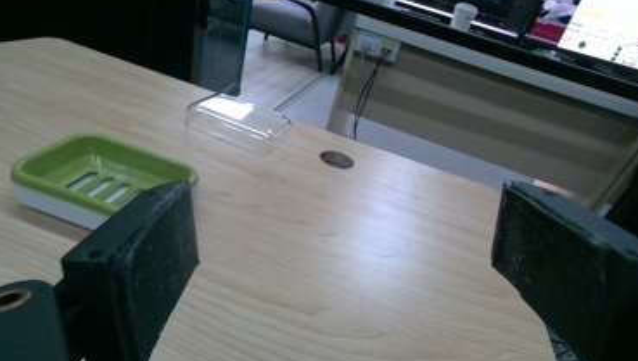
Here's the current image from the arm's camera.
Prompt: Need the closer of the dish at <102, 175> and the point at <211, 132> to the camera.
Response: the dish at <102, 175>

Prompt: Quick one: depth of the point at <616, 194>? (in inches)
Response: 51.4in

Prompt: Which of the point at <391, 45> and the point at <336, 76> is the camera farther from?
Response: the point at <336, 76>

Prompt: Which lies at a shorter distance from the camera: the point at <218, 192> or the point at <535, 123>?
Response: the point at <218, 192>

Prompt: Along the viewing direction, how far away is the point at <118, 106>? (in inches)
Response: 19.8in

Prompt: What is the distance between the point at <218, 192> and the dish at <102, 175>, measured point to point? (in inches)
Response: 4.2in

